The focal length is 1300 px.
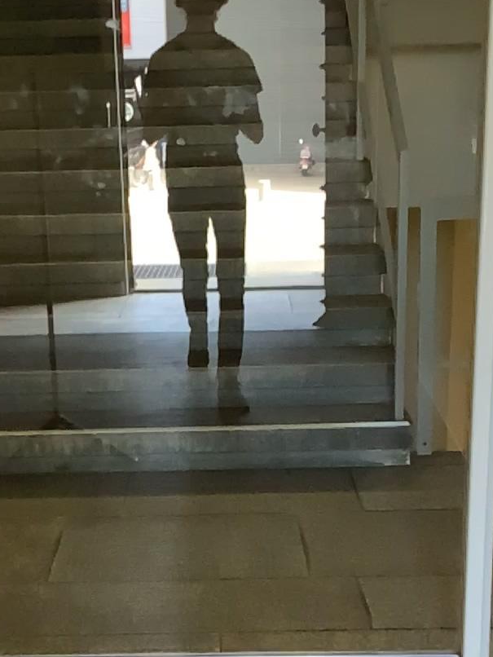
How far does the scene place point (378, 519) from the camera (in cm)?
417

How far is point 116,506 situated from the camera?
428cm

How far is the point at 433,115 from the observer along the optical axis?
183 inches

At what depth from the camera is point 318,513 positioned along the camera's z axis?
4224 mm

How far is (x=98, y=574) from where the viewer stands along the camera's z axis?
12.0 feet

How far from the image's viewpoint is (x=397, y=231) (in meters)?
4.71

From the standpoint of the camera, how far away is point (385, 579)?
3630mm

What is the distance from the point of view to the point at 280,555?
3820mm
